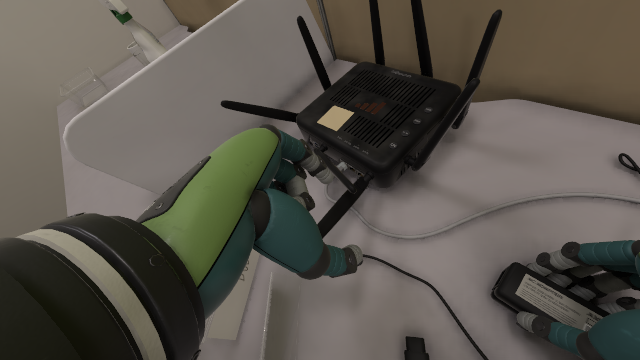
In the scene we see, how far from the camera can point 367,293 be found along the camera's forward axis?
279 mm

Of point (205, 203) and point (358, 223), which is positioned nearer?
point (205, 203)

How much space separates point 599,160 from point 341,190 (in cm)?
32.5

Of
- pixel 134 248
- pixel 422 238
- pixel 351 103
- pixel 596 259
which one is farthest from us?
pixel 351 103

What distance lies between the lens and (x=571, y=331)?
16.7 centimetres

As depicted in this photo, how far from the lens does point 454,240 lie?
0.927ft

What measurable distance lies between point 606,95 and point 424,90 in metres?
0.225

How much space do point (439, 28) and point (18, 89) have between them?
1.709 m

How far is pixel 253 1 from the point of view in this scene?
40.9cm

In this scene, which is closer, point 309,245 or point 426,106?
point 309,245

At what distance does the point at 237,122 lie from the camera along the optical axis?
494 mm

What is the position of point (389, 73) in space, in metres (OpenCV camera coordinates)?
(0.121, -0.185, 0.400)

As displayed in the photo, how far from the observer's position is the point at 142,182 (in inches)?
16.57

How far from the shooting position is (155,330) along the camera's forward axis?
53mm

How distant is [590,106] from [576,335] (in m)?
0.333

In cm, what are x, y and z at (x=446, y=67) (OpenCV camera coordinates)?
(23.4, -20.8, 42.6)

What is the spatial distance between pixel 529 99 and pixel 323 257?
45.0 centimetres

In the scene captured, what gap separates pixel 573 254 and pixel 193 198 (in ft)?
0.946

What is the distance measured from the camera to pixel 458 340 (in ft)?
0.760

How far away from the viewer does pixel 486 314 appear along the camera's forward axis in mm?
236

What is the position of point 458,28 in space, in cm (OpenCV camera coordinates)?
(22.1, -24.2, 36.7)

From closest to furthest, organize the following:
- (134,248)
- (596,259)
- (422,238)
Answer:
(134,248) → (596,259) → (422,238)

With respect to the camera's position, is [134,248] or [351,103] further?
[351,103]
